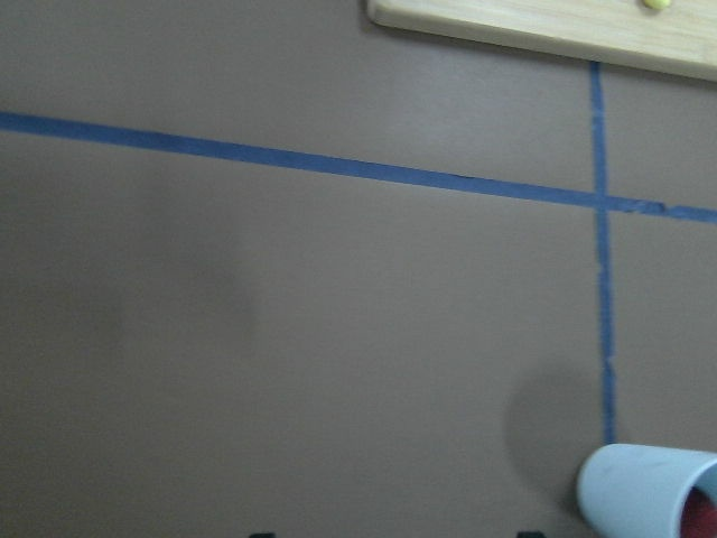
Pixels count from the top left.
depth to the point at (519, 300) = 323 mm.
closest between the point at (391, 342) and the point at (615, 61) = The point at (391, 342).
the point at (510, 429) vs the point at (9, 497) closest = The point at (9, 497).
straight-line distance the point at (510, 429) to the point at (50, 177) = 293 mm.
